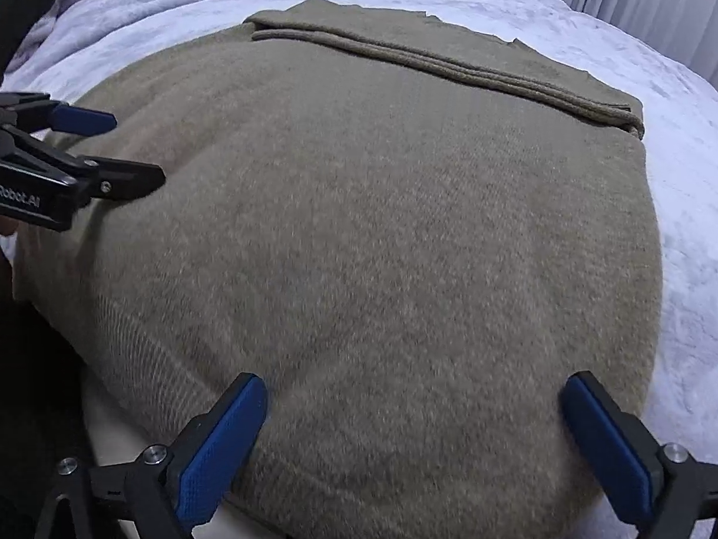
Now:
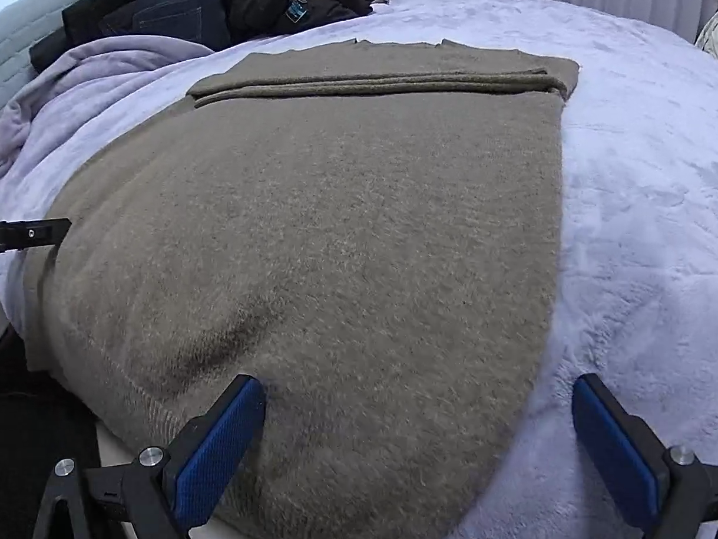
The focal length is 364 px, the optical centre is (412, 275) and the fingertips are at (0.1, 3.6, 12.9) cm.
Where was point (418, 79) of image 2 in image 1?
[512, 82]
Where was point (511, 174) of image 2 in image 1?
[617, 219]
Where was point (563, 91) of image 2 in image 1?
[640, 134]
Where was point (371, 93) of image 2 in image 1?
[460, 81]
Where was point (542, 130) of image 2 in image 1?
[636, 179]
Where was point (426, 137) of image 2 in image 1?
[537, 156]
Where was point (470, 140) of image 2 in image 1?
[576, 170]
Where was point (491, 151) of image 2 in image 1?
[596, 187]
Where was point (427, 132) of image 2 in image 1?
[539, 149]
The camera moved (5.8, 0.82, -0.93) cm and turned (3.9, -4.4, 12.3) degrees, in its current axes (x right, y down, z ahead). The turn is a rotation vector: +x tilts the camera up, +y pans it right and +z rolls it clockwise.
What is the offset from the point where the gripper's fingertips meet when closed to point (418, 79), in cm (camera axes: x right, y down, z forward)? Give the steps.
Same point in image 1: (512, 82)
Lens distortion: too large to triangulate
Depth: about 25.8 cm
Right of the camera: about 0.4 cm
Down from the camera: about -15.5 cm
Offset = (right, down, depth) - fingertips = (0.4, -15.5, 25.8) - (0.1, 3.6, 12.9) = (0.3, -19.1, 12.9) cm
Would the fingertips close on that exact spot? no
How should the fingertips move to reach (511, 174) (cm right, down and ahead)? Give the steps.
Same point in image 1: (617, 219)
Lens distortion: too large to triangulate
Depth: about 15.3 cm
Right of the camera: about 4.4 cm
Down from the camera: about -4.5 cm
Offset = (right, down, depth) - fingertips = (4.4, -4.5, 15.3) - (0.1, 3.6, 12.9) = (4.3, -8.1, 2.4) cm
Would the fingertips close on that exact spot? no
